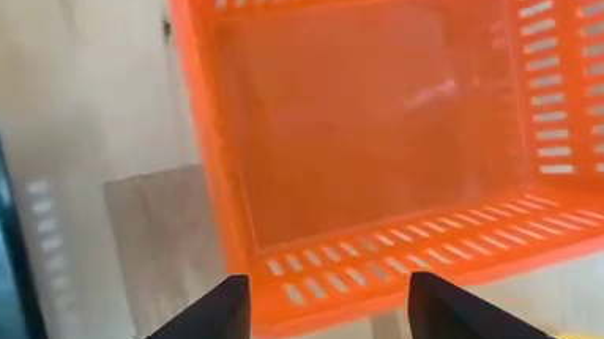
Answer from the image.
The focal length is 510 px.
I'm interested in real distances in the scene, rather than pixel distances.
The distance from the spot at pixel (180, 76) to the spot at pixel (52, 312) is 3.7 inches.
The distance from the spot at pixel (570, 227) to the spot at pixel (357, 62) is 3.8 inches.
The distance from the spot at pixel (324, 259) to the spot at pixel (221, 43) is 3.3 inches.
Relative to the camera, the spot at pixel (221, 43) sits at a depth of 7.3 inches.
The z-distance from the camera to the spot at pixel (324, 259) is 7.0 inches.
Along the camera's viewing axis, the spot at pixel (52, 312) is 6.8 inches out.
The distance from the camera to the spot at pixel (570, 227) is 6.9 inches.
The spot at pixel (357, 62) has a depth from the camera of 7.8 inches.
